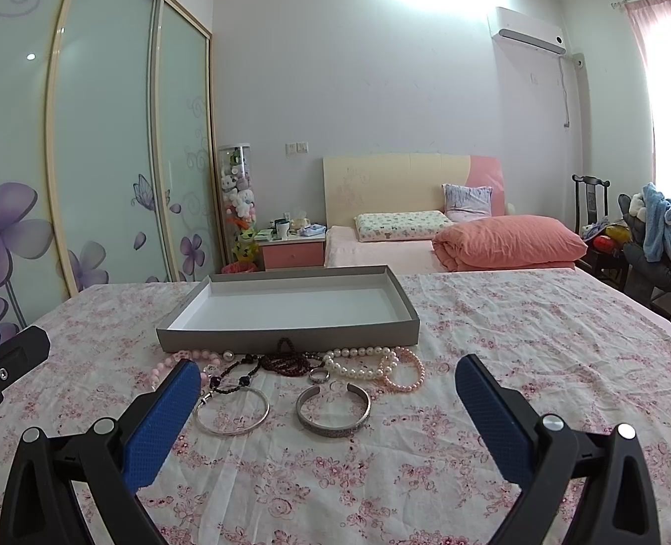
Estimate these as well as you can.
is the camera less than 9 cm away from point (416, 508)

no

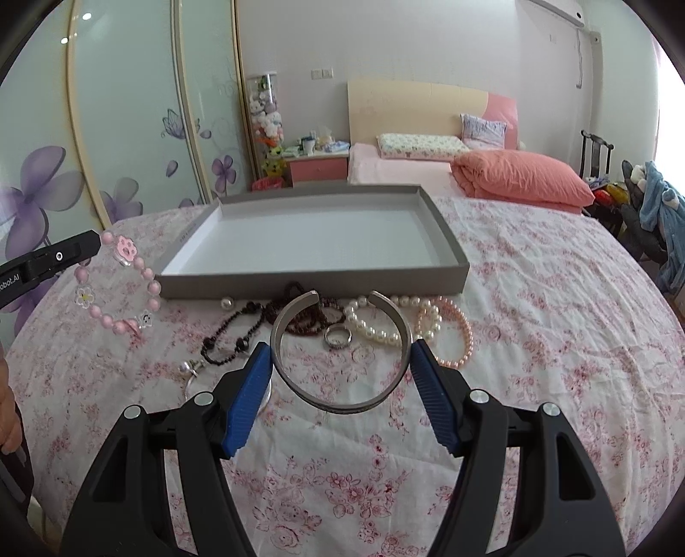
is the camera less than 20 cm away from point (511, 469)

yes

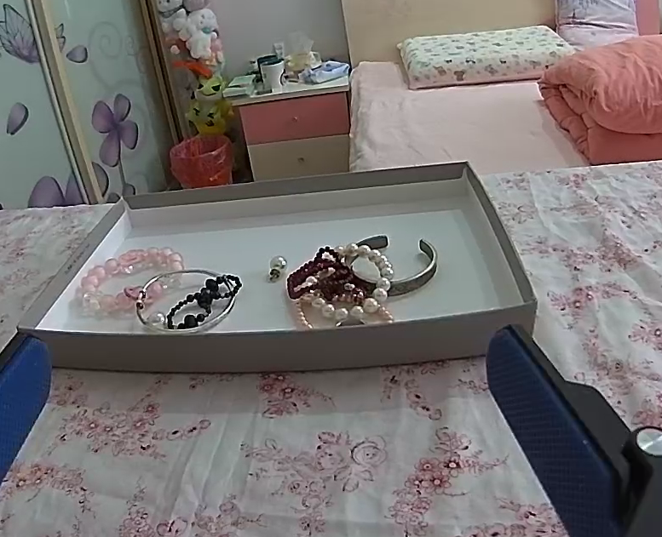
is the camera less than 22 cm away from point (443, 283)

no

